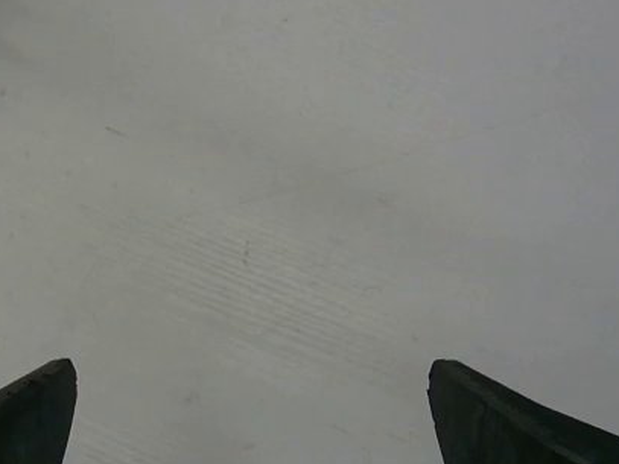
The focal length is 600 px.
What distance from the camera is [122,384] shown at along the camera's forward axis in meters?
0.289

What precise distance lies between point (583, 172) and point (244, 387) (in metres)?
0.226

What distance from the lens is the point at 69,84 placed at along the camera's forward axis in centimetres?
31.4

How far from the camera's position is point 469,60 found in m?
0.357

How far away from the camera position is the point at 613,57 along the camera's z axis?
1.226 feet

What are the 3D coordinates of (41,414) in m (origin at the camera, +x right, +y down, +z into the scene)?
(-0.056, 0.038, 0.118)

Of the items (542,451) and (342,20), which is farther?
(342,20)

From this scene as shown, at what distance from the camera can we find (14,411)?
0.347ft

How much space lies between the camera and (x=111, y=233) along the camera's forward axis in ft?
0.993

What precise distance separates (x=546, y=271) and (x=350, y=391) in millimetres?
129

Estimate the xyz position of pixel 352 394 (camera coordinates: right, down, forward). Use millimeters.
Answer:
(22, 85, 308)

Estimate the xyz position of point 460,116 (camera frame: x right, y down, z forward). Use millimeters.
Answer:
(84, -64, 349)

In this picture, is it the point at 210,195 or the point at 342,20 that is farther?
the point at 342,20

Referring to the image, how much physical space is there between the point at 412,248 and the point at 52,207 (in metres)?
0.191

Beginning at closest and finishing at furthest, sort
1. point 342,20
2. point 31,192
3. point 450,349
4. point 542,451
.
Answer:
point 542,451 → point 31,192 → point 450,349 → point 342,20

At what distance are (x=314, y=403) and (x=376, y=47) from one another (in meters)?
0.199

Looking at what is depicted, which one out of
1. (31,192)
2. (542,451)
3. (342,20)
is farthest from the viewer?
(342,20)

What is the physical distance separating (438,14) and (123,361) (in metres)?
0.261

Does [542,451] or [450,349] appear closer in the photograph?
[542,451]

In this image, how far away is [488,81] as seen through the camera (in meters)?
0.356

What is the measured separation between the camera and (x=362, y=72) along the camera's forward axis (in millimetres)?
344

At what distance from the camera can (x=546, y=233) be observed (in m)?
0.344

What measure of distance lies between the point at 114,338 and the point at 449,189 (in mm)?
196
